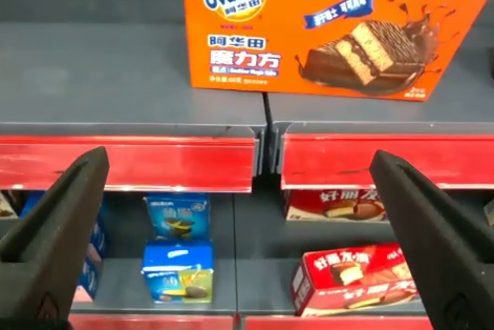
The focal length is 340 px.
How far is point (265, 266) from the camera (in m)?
0.598
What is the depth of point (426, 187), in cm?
10.1
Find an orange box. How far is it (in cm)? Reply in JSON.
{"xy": [360, 38], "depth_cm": 22.5}
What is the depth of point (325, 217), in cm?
64.6
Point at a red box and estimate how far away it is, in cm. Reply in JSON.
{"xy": [350, 279], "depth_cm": 47.9}
